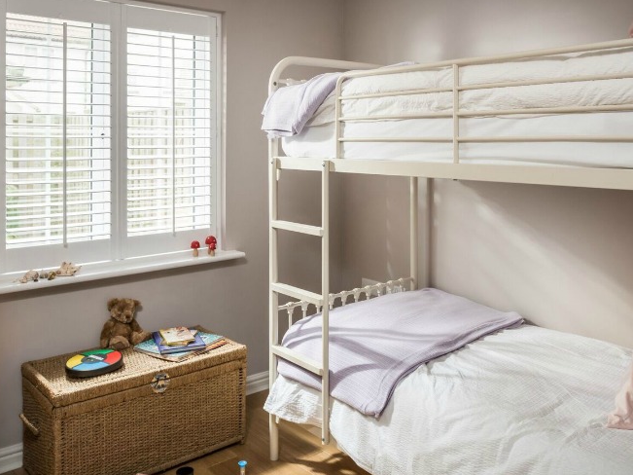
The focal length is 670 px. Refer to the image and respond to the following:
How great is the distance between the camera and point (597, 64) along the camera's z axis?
1769mm

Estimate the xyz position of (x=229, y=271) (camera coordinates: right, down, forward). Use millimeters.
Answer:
(-459, 179, 3539)

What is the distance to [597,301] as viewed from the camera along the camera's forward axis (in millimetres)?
2819

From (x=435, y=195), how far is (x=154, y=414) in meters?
1.76

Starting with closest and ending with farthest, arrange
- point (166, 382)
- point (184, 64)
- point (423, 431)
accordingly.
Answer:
point (423, 431), point (166, 382), point (184, 64)

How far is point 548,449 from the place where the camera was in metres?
1.84

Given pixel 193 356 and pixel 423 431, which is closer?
pixel 423 431

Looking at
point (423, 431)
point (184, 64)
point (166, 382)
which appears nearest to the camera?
point (423, 431)

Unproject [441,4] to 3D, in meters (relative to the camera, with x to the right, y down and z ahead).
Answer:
(0.63, -1.17, 3.37)

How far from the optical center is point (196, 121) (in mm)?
3397

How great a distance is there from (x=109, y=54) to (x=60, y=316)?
1.20 metres

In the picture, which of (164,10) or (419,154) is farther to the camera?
(164,10)

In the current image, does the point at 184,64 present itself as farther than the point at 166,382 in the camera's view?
Yes

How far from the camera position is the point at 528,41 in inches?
117

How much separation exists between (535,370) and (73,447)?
1.77 meters

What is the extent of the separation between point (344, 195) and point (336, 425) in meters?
1.80

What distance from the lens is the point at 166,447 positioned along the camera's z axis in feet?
9.35

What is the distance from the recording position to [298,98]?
2.69 meters

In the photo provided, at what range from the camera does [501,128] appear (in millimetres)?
2011

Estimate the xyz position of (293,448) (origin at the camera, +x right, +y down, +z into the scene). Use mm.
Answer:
(-108, 973, 3056)

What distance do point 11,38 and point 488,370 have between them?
231 centimetres

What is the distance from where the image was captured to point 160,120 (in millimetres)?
3254

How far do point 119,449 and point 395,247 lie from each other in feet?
5.84
